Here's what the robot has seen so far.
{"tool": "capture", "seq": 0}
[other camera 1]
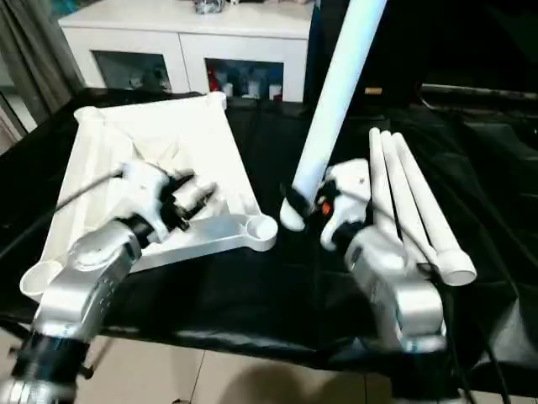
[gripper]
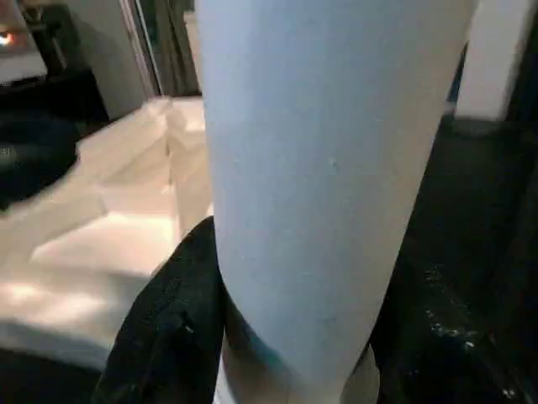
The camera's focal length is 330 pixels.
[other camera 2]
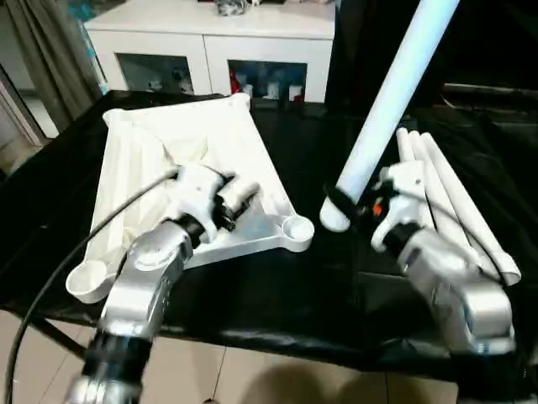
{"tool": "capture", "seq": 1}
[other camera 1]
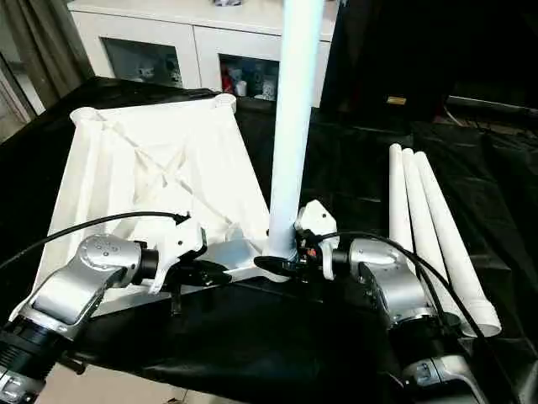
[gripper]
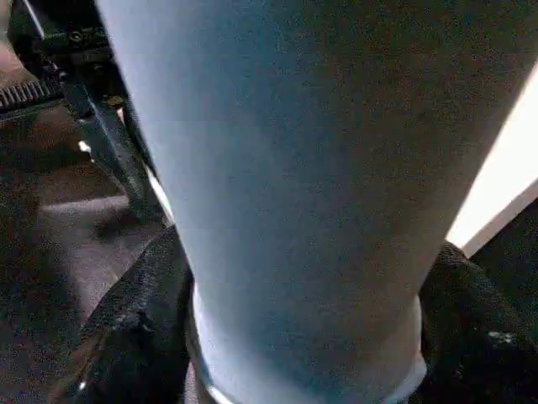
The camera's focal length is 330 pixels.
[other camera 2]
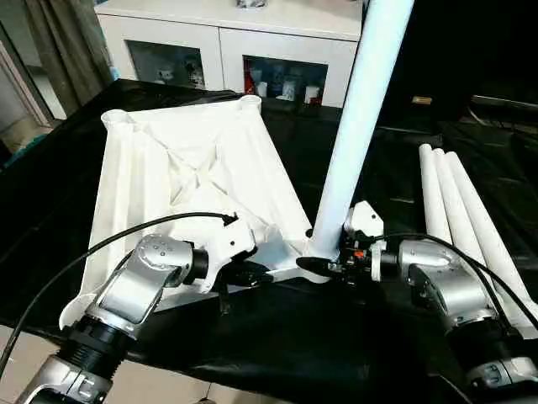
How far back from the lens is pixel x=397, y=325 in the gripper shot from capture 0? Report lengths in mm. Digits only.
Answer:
68
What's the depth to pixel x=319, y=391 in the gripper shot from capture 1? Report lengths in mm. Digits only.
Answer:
69
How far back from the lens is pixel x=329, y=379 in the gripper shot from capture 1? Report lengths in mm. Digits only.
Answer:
68
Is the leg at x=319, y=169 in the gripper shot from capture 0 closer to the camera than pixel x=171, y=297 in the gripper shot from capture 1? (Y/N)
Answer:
Y.
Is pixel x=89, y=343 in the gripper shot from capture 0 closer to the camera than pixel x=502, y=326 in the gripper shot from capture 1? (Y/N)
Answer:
N.
